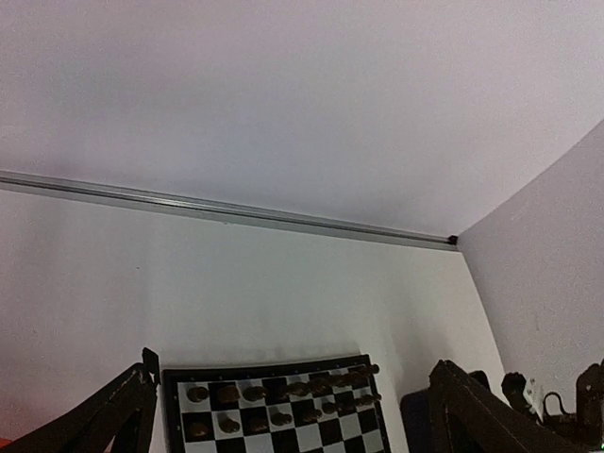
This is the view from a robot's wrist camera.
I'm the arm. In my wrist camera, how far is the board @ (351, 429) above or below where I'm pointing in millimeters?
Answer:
down: 298 millimeters
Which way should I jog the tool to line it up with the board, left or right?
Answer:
right
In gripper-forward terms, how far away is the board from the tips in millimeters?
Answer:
137 millimeters
